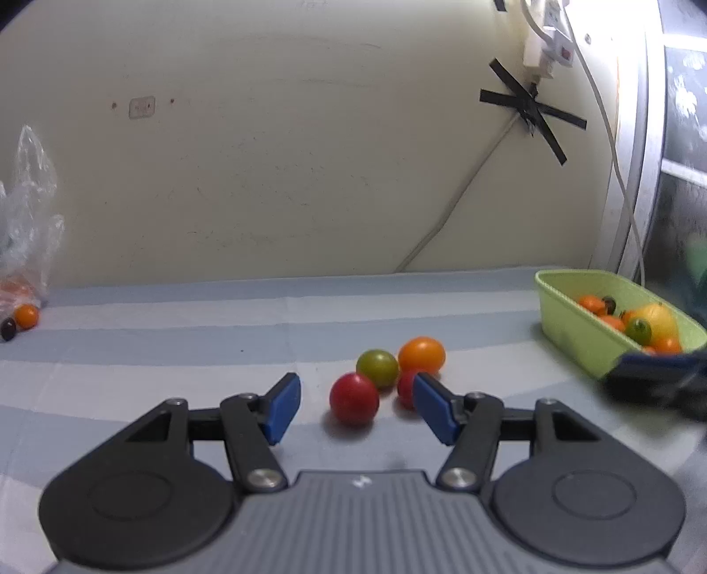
how far away is the table at (177, 353) from the camera in this shot
I need it in centimetres.
Answer: 23.0 cm.
